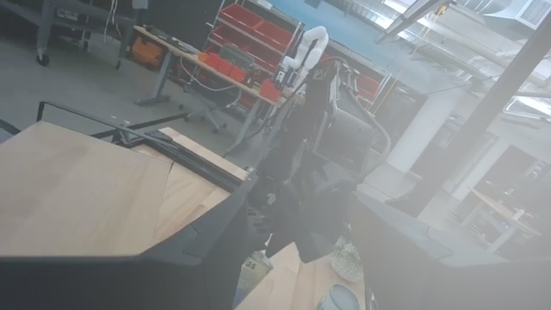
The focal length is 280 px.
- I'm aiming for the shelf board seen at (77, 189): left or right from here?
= left
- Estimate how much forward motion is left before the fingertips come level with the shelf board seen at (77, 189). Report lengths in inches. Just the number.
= 7.8
